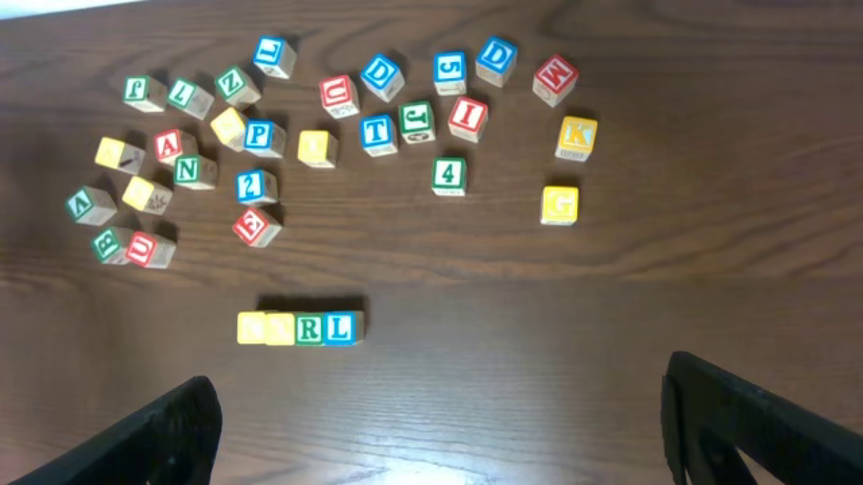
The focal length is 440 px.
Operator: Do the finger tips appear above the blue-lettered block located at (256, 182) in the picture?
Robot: no
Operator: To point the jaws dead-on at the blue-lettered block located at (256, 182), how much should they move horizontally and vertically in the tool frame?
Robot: left by 176 mm, down by 59 mm
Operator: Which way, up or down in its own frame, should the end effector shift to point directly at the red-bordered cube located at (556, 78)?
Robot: up
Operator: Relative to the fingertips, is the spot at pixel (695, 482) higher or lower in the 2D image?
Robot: lower
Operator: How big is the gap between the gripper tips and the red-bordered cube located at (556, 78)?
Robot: 381 mm
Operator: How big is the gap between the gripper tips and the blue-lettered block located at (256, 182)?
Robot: 402 mm
